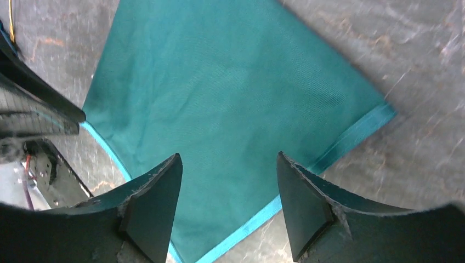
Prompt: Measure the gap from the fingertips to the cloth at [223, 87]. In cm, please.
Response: 6.8

